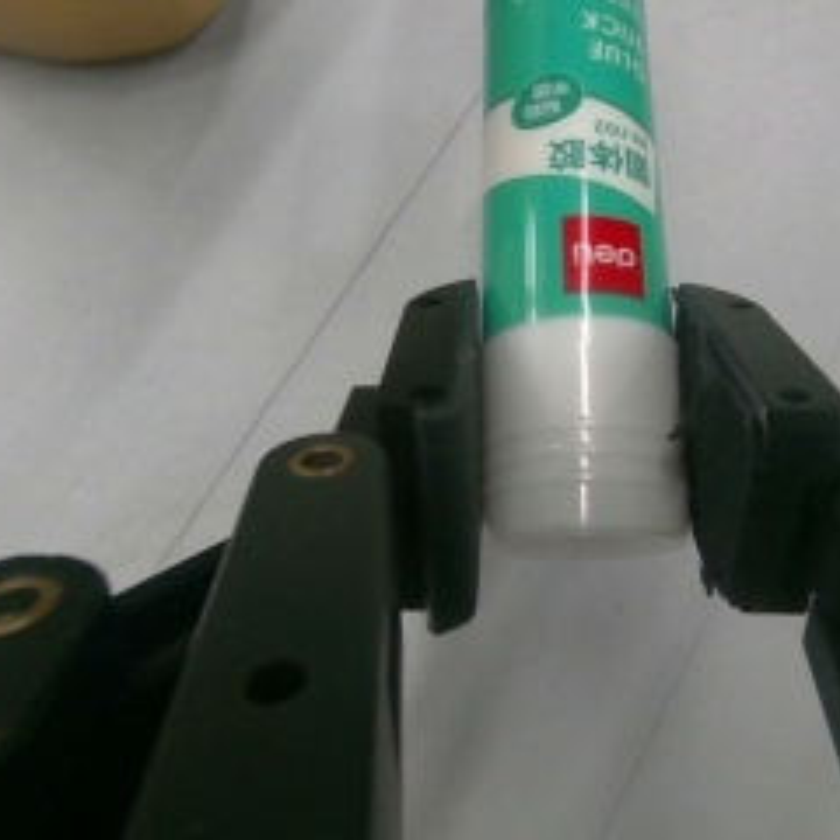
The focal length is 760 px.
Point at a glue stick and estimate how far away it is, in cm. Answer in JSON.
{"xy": [582, 477], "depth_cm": 8.4}
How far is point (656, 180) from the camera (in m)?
0.100
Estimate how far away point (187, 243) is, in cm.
14.7
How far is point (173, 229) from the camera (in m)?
0.147
